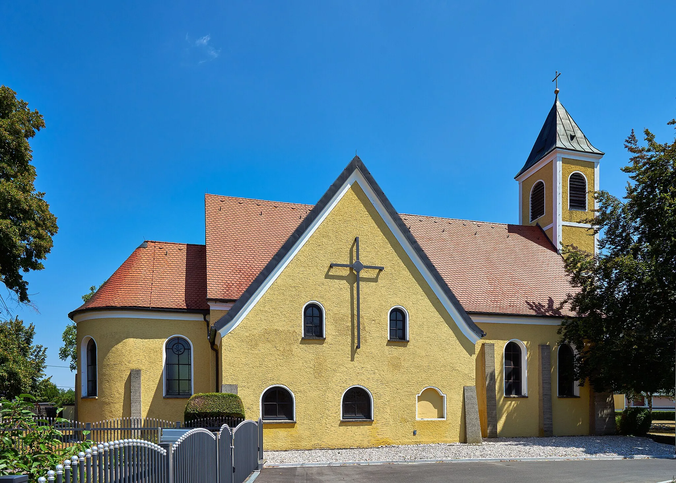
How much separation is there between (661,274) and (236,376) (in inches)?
612

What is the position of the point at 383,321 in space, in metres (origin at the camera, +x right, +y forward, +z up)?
(1.67, 19.88, -2.91)

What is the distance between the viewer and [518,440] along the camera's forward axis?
70.8 feet

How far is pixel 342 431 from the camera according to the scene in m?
18.8

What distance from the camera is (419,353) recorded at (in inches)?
787

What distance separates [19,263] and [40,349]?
29.4 metres

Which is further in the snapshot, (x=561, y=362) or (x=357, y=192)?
(x=561, y=362)

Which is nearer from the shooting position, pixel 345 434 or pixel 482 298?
pixel 345 434

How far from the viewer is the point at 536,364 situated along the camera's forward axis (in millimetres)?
24047

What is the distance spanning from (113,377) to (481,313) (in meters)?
14.9

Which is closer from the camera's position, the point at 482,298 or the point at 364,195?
the point at 364,195

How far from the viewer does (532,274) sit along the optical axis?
2656 centimetres

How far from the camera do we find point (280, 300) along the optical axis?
62.2 ft

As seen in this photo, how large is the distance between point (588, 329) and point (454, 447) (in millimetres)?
7760

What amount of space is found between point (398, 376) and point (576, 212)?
16.2 meters

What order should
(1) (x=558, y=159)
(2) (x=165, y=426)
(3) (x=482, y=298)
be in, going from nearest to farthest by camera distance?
1. (2) (x=165, y=426)
2. (3) (x=482, y=298)
3. (1) (x=558, y=159)

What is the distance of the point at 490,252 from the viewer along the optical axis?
2723 centimetres

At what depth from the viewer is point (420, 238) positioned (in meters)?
26.5

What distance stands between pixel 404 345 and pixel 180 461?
518 inches

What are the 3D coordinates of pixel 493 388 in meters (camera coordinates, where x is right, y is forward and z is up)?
(6.56, 22.88, -6.17)

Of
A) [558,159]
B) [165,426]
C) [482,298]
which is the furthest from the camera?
[558,159]

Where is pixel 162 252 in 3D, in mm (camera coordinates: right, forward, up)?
(-7673, 23812, -492)

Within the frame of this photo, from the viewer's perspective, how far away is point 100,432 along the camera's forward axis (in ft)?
58.8
